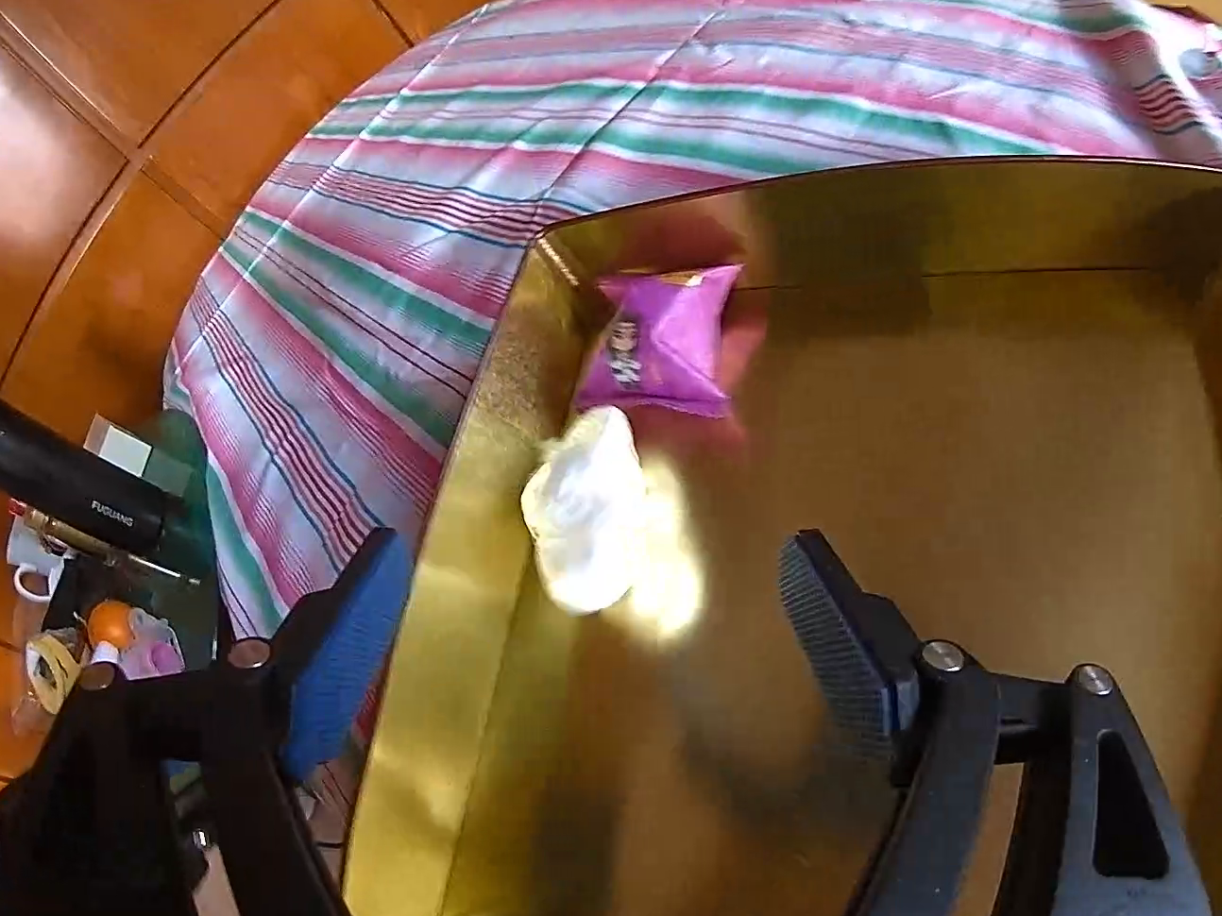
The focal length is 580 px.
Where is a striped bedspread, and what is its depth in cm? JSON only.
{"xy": [428, 246], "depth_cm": 33.8}
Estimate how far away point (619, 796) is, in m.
0.144
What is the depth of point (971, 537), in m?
0.136
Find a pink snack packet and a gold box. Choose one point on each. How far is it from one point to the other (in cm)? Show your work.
Pink snack packet: at (666, 343), depth ≈ 18.3 cm
Gold box: at (1023, 473), depth ≈ 13.5 cm
Offset across the image ≈ 11.1 cm
Depth offset = 18.3 - 13.5 = 4.8 cm
Straight-line distance = sqrt(offset across the image^2 + depth offset^2) = sqrt(11.1^2 + 4.8^2) = 12.1 cm
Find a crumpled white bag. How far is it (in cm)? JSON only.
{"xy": [588, 511], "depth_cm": 15.6}
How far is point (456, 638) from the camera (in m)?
0.166
